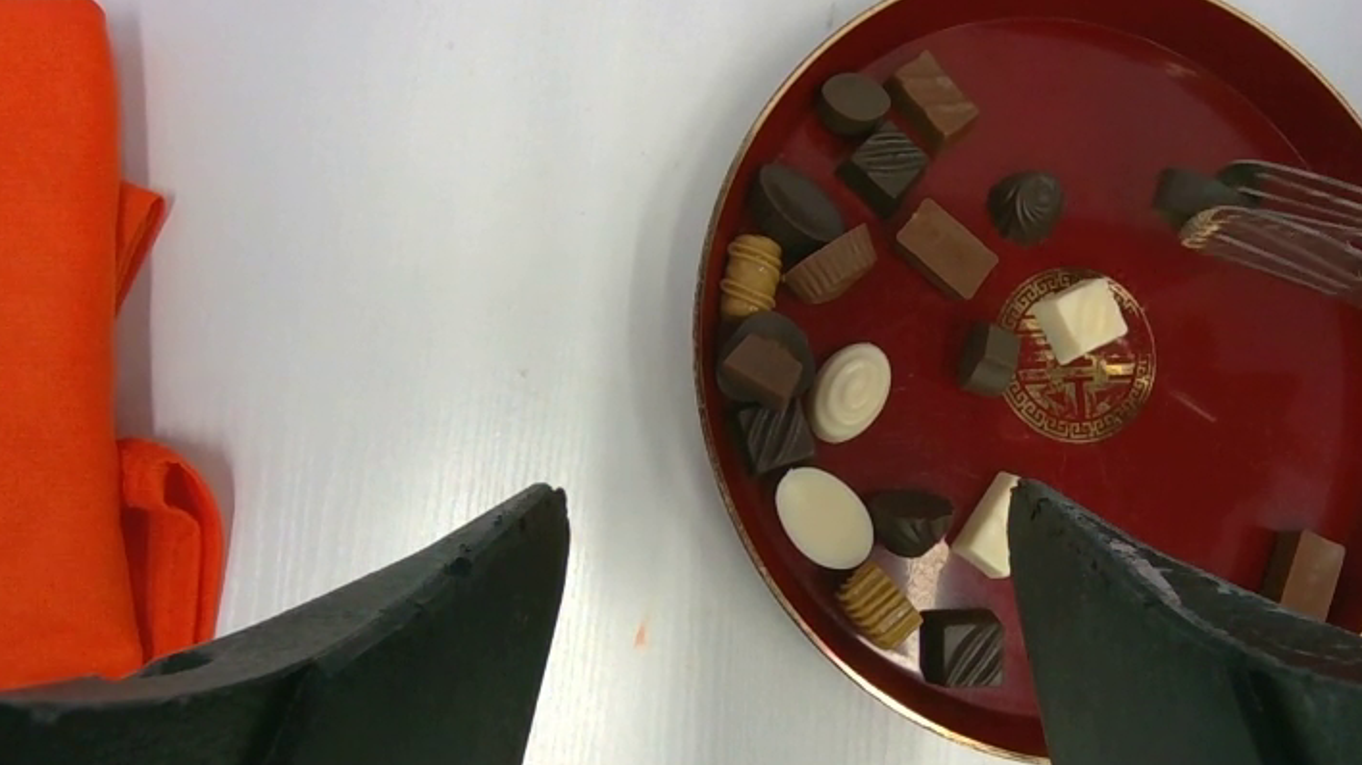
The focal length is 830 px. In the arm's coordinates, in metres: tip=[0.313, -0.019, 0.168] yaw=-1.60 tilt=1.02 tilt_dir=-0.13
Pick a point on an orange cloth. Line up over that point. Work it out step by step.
Orange cloth: pixel (35, 316)
Spot straight below the gripper: (731, 500)
Offset right in the image ≈ -0.214 m
Offset up in the image ≈ 0.059 m
Image right, in the arm's axes = (cos(yaw), sin(yaw)) = (cos(-1.60), sin(-1.60)) = (-0.029, -1.000)
Image up, in the arm's axes = (-sin(yaw), cos(yaw)) = (1.000, -0.029)
Move = offset right × image right + offset up × image up = -0.214 × (-0.029, -1.000) + 0.059 × (1.000, -0.029) = (0.065, 0.212) m
New position = tip + move = (0.313, -0.019) + (0.065, 0.212) = (0.378, 0.193) m
Distance to move = √(0.065² + 0.212²) = 0.222 m
Lined up to begin with (within 0.02 m)? 0.222 ≥ 0.02, so no
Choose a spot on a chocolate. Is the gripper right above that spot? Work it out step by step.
Chocolate: pixel (853, 393)
Spot straight below the gripper: (731, 500)
Offset right in the image ≈ 0.044 m
Offset up in the image ≈ 0.038 m
Image right, in the arm's axes = (cos(yaw), sin(yaw)) = (cos(-1.60), sin(-1.60)) = (-0.029, -1.000)
Image up, in the arm's axes = (-sin(yaw), cos(yaw)) = (1.000, -0.029)
Move = offset right × image right + offset up × image up = 0.044 × (-0.029, -1.000) + 0.038 × (1.000, -0.029) = (0.037, -0.045) m
New position = tip + move = (0.313, -0.019) + (0.037, -0.045) = (0.350, -0.064) m
Distance to move = √(0.037² + (-0.045)²) = 0.058 m
Lined up (within 0.02 m)? 0.058 ≥ 0.02, so no
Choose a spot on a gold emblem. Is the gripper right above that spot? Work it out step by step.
Gold emblem: pixel (1074, 370)
Spot straight below the gripper: (731, 500)
Offset right in the image ≈ 0.137 m
Offset up in the image ≈ 0.049 m
Image right, in the arm's axes = (cos(yaw), sin(yaw)) = (cos(-1.60), sin(-1.60)) = (-0.029, -1.000)
Image up, in the arm's axes = (-sin(yaw), cos(yaw)) = (1.000, -0.029)
Move = offset right × image right + offset up × image up = 0.137 × (-0.029, -1.000) + 0.049 × (1.000, -0.029) = (0.045, -0.138) m
New position = tip + move = (0.313, -0.019) + (0.045, -0.138) = (0.358, -0.157) m
Distance to move = √(0.045² + (-0.138)²) = 0.145 m
Lined up (within 0.02 m)? 0.145 ≥ 0.02, so no
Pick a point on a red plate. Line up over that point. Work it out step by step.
Red plate: pixel (1293, 412)
Spot straight below the gripper: (731, 500)
Offset right in the image ≈ 0.235 m
Offset up in the image ≈ 0.034 m
Image right, in the arm's axes = (cos(yaw), sin(yaw)) = (cos(-1.60), sin(-1.60)) = (-0.029, -1.000)
Image up, in the arm's axes = (-sin(yaw), cos(yaw)) = (1.000, -0.029)
Move = offset right × image right + offset up × image up = 0.235 × (-0.029, -1.000) + 0.034 × (1.000, -0.029) = (0.027, -0.236) m
New position = tip + move = (0.313, -0.019) + (0.027, -0.236) = (0.340, -0.255) m
Distance to move = √(0.027² + (-0.236)²) = 0.238 m
Lined up to begin with (within 0.02 m)? 0.238 ≥ 0.02, so no
